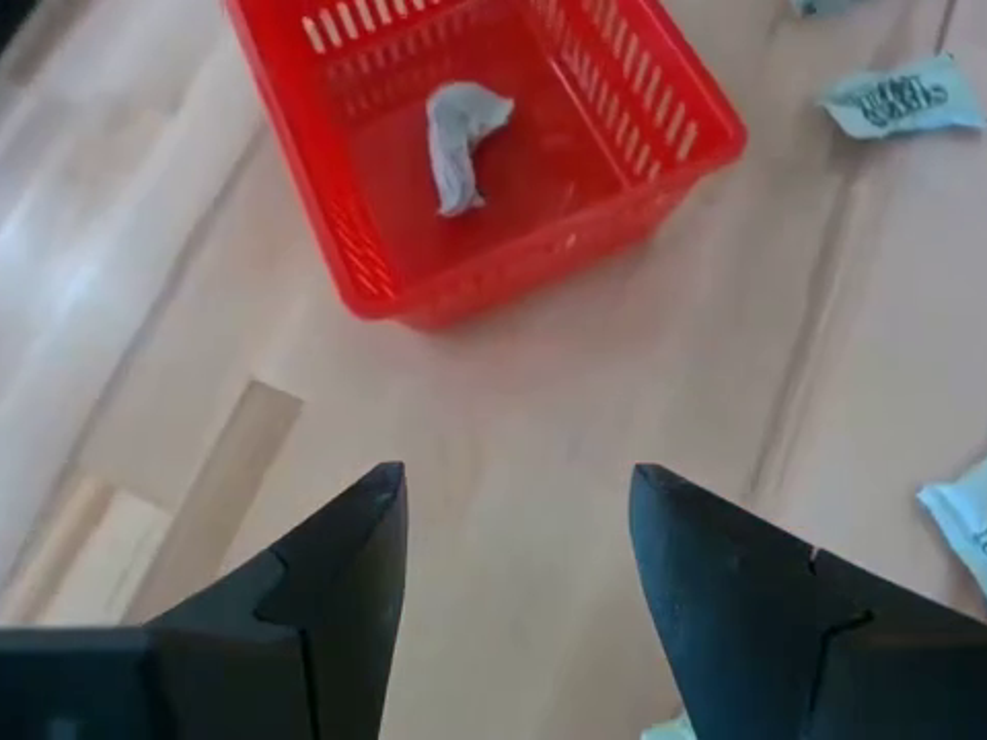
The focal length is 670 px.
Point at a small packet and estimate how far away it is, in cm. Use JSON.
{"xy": [914, 99], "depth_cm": 22.0}
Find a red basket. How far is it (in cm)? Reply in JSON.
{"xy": [626, 124], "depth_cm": 21.7}
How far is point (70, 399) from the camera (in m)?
0.24
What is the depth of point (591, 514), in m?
0.20
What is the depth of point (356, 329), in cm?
23.0
